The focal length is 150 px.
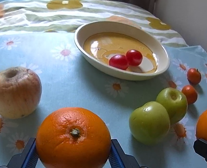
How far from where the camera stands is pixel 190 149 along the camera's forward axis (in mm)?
195

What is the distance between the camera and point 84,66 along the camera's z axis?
27.2 centimetres

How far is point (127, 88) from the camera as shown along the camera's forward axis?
253 millimetres

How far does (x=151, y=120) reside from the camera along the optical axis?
0.533 feet

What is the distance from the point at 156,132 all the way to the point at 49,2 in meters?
1.135

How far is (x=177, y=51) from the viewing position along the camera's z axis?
0.402 metres

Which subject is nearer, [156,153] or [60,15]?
[156,153]

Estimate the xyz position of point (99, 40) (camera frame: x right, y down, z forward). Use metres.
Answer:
(-0.006, -0.100, 0.331)

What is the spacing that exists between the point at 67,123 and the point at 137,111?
10.8 centimetres

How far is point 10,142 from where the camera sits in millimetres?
151

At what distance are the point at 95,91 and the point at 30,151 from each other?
0.527ft

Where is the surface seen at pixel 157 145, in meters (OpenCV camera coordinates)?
(0.081, 0.084, 0.191)

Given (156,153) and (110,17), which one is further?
(110,17)

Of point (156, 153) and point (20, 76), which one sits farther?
point (156, 153)

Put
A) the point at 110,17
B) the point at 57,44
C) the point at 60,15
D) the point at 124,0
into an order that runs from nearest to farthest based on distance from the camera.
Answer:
the point at 57,44 → the point at 60,15 → the point at 110,17 → the point at 124,0

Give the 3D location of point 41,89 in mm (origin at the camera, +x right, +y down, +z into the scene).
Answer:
(-78, 6, 176)

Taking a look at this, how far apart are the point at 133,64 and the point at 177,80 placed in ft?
0.371

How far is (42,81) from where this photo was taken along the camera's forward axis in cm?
23.0

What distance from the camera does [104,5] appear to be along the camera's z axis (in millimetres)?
1032

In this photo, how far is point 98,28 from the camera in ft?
1.127

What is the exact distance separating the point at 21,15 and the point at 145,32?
0.813 metres

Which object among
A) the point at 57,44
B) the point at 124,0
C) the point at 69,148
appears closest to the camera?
the point at 69,148
